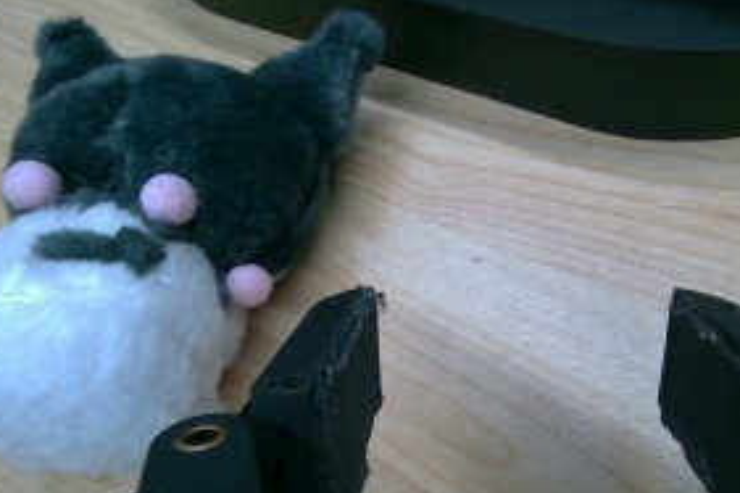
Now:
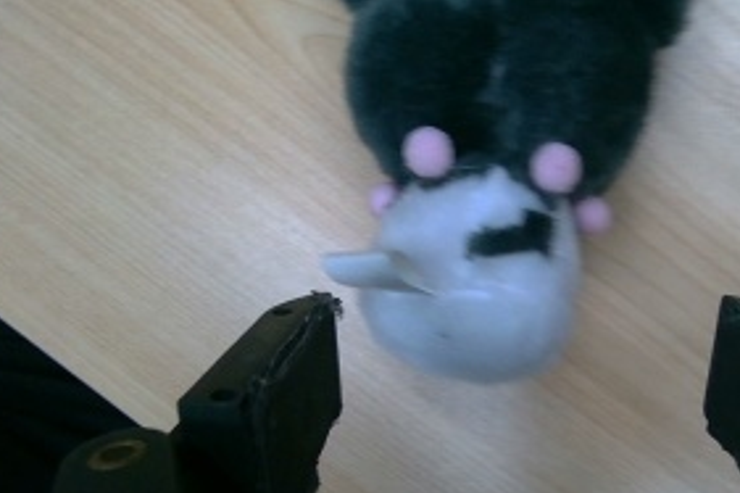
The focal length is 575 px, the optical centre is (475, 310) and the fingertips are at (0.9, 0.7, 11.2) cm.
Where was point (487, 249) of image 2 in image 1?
[53, 253]
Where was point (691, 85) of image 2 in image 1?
[386, 201]
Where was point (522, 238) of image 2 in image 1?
[108, 250]
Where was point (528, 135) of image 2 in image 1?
[142, 171]
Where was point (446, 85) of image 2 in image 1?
[66, 134]
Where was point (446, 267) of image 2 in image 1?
out of view
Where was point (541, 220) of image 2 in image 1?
[140, 239]
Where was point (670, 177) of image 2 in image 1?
[369, 277]
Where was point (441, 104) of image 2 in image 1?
[58, 150]
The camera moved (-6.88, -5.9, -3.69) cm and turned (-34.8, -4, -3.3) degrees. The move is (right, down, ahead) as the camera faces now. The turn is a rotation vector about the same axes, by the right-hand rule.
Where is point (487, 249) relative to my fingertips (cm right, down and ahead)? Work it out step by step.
Same point in image 1: (53, 253)
Lens distortion: small
With the camera's turn undone = (53, 253) rotated by (34.8, 4, 3.3) degrees = (10, -197)
Shift in x = 10 − 487 = -477 px
Pixels from centre = 10 − 475 = -465 px
Depth = (focal length × move right − pixels from centre × move ahead) / shift = (575 × (-6.88) − (-465) × (-3.69)) / (-477) = (-3956 − 1715.85) / (-477) = -5671.85 / (-477) = 11.9 cm
Right of the camera = (x − centre x) × depth / focal length = (487 − 475) × 11.9 / 575 = 0.2 cm
Down from the camera = (y − centre y) × depth / focal length = (249 − 310) × 11.9 / 575 = -1.3 cm
From the fingertips = (right, down, depth) − fingertips = (0.2, -1.3, 11.9) − (0.9, 0.7, 11.2) = (-0.7, -2.0, 0.7) cm
If I closed now, would that point be between the fingertips? maybe
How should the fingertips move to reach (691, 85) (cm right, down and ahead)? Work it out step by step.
Same point in image 1: (386, 201)
Lens distortion: small
With the camera's turn undone = (386, 201) rotated by (34.8, 4, 3.3) degrees = (423, -279)
Shift in y = -279 − 85 = -364 px
Pixels from centre = -279 − 310 = -589 px
Depth = (focal length × move down − pixels from centre × move ahead) / shift = (575 × (-5.9) − (-589) × (-3.69)) / (-364) = (-3392.5 − 2173.41) / (-364) = -5565.91 / (-364) = 15.3 cm
Right of the camera = (x − centre x) × depth / focal length = (691 − 475) × 15.3 / 575 = 5.7 cm
Down from the camera = (y − centre y) × depth / focal length = (85 − 310) × 15.3 / 575 = -6.0 cm
From the fingertips = (right, down, depth) − fingertips = (5.7, -6.0, 15.3) − (0.9, 0.7, 11.2) = (4.8, -6.7, 4.1) cm
If I closed now, would that point be between the fingertips? no
